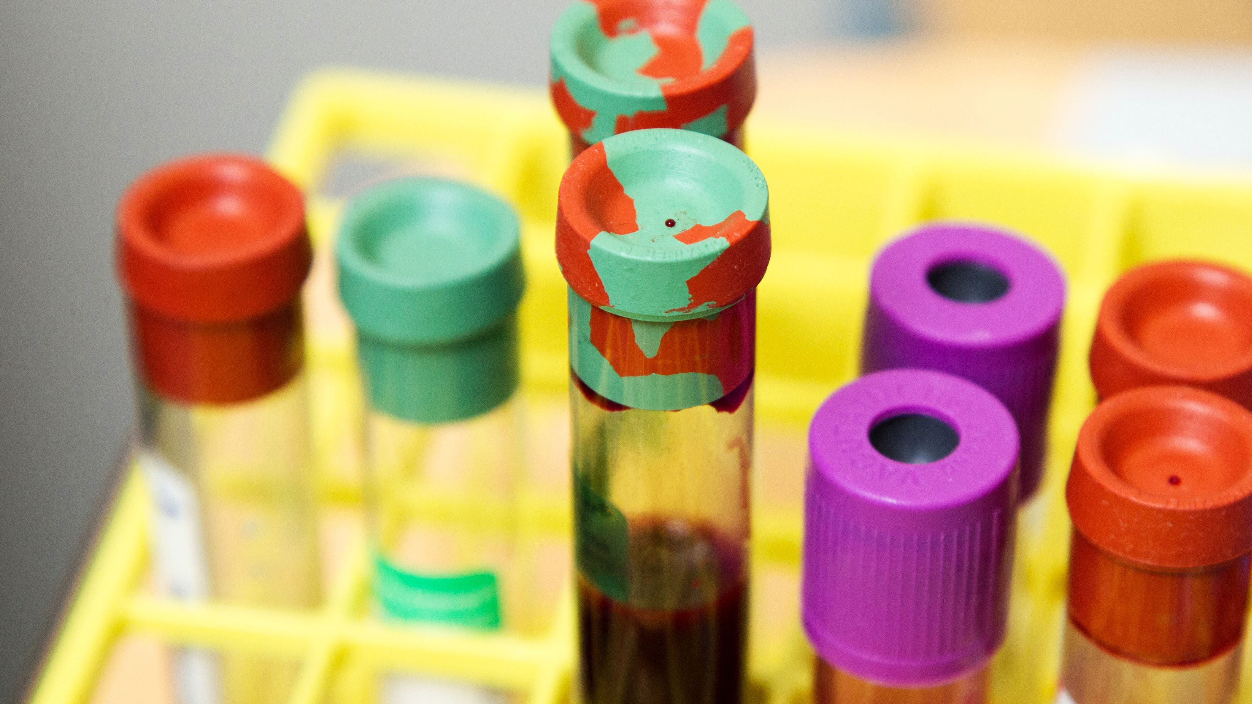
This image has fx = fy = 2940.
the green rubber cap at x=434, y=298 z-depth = 0.262m.
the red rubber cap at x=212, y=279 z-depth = 0.265m.
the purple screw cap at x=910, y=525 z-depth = 0.242m.
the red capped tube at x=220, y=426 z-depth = 0.284m.
